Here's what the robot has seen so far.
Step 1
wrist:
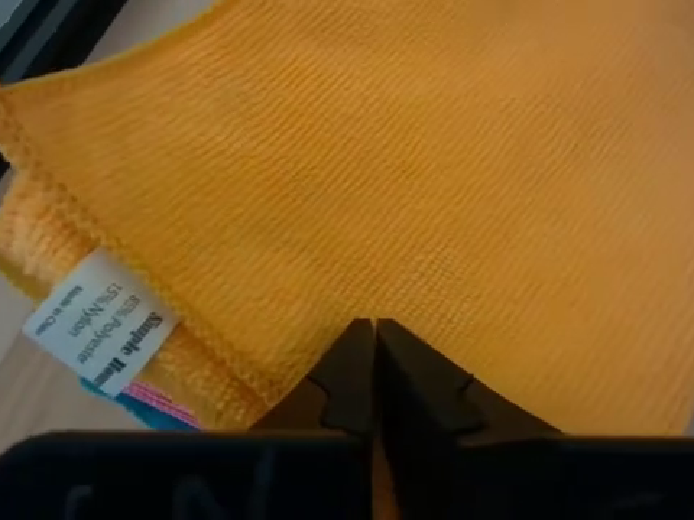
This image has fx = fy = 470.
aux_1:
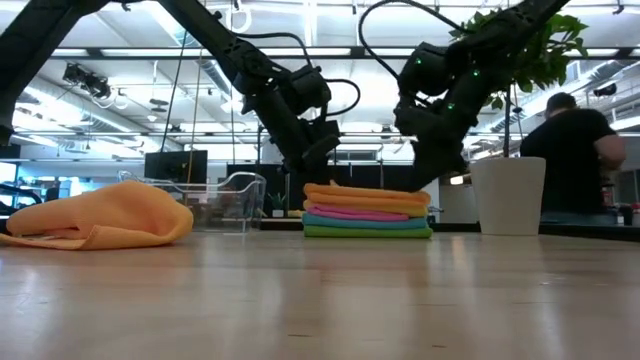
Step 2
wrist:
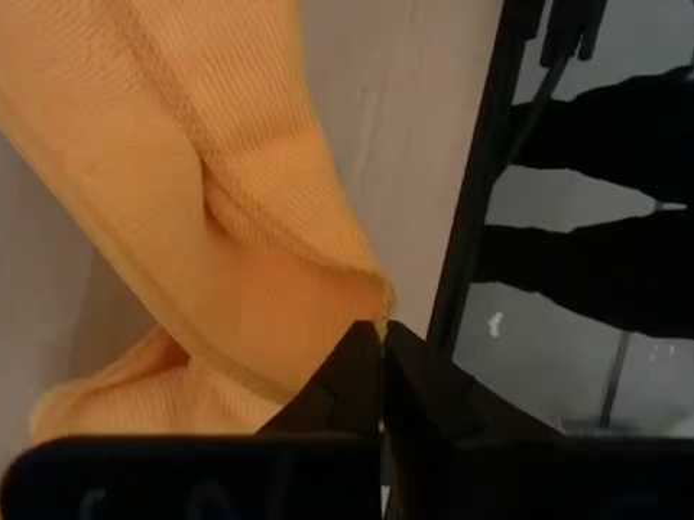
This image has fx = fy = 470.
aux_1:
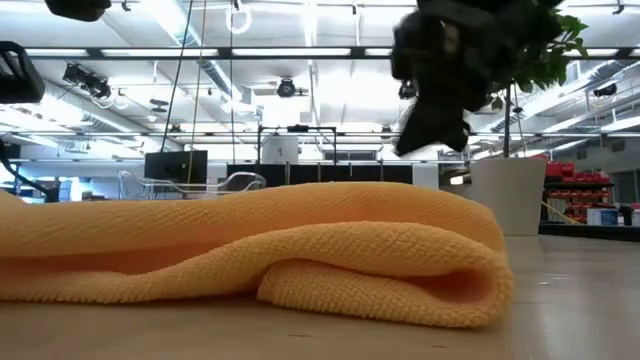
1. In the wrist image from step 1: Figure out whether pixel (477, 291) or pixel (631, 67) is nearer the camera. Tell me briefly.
Out of pixel (631, 67) and pixel (477, 291), closest to the camera is pixel (477, 291).
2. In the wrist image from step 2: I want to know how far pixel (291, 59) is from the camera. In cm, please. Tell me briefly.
The distance from the camera to pixel (291, 59) is 15.3 centimetres.
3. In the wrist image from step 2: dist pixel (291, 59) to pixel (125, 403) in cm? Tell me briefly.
Pixel (291, 59) and pixel (125, 403) sit about 12.4 centimetres from each other.
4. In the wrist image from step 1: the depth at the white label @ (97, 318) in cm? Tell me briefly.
In camera coordinates, the white label @ (97, 318) has a depth of 9.7 centimetres.
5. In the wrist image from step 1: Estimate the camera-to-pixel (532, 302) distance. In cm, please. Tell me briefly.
From the lens, pixel (532, 302) is about 12.4 centimetres away.
